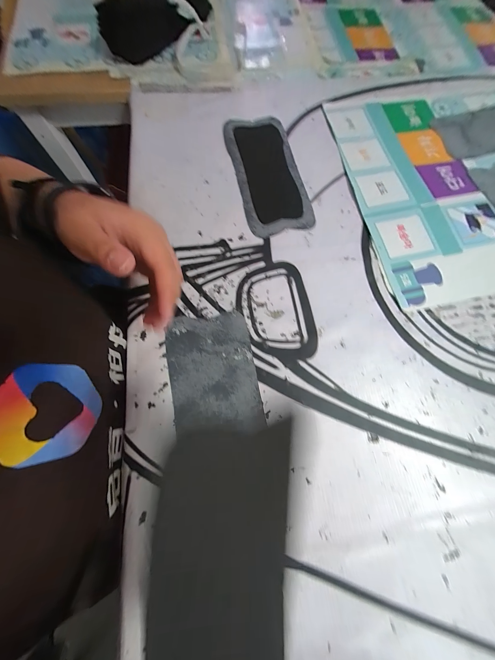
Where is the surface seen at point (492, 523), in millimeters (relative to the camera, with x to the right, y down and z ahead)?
(250, 197, 231)

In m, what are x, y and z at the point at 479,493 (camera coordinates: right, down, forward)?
(0.244, 0.173, 0.239)

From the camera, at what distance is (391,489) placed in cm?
23.9

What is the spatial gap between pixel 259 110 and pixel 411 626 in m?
0.678

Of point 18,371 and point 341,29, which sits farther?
point 341,29

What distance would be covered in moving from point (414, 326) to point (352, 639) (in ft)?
1.043

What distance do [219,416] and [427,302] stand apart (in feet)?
0.987

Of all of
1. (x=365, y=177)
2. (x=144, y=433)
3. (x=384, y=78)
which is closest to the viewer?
(x=144, y=433)

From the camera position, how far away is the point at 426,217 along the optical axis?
0.330m

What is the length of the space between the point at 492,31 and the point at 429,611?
0.949m

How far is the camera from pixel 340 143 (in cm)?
35.9

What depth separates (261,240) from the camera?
31.5cm

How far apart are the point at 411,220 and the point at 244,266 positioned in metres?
0.252

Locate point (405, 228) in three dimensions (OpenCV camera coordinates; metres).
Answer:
(0.224, -0.144, 0.321)

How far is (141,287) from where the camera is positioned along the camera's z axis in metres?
0.288

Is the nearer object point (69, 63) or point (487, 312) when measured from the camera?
point (487, 312)

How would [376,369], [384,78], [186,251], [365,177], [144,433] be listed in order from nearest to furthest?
[144,433], [376,369], [186,251], [365,177], [384,78]

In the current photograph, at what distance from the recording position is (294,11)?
451 millimetres

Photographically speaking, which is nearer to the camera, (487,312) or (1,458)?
(1,458)

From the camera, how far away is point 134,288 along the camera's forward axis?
28.6 cm

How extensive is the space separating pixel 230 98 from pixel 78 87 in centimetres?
27.1

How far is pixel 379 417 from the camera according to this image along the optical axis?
0.843 ft

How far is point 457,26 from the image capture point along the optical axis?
18.06 inches
